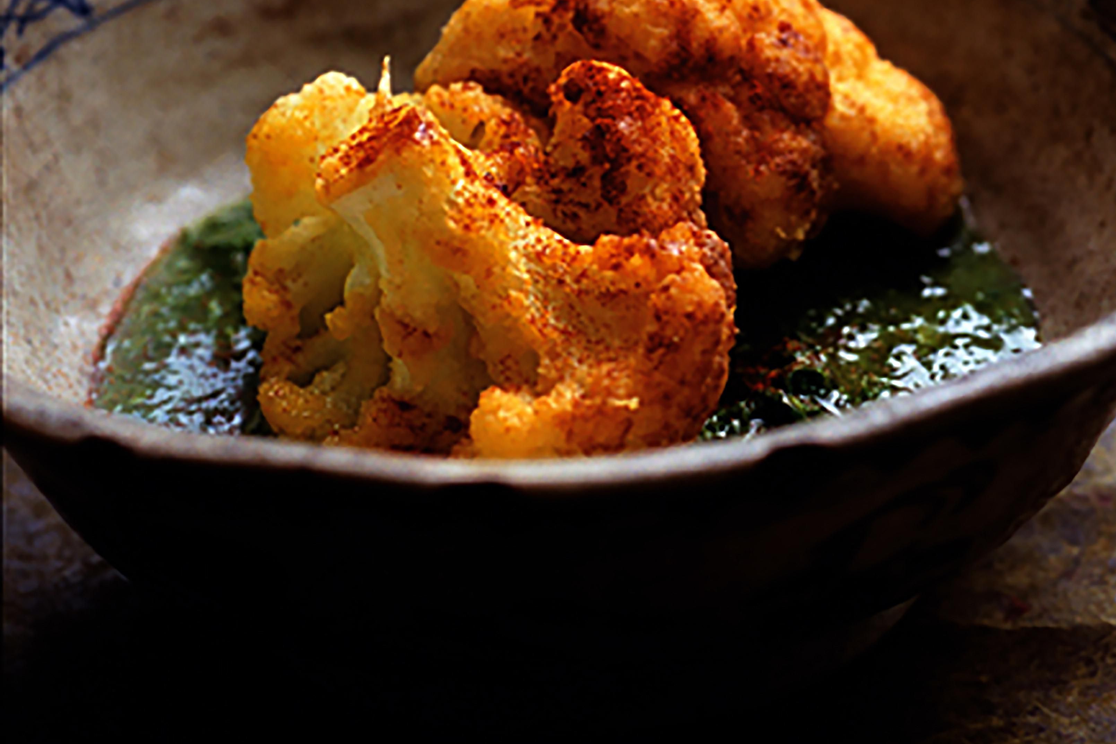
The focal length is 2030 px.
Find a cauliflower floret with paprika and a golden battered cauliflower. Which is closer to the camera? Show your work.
Cauliflower floret with paprika: pixel (470, 299), depth ~ 21.5 cm
Golden battered cauliflower: pixel (725, 82), depth ~ 24.8 cm
Depths: 21.5 < 24.8
Closer to the camera: cauliflower floret with paprika
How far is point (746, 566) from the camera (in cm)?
19.4
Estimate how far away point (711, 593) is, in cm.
19.5
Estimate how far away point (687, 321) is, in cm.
20.9
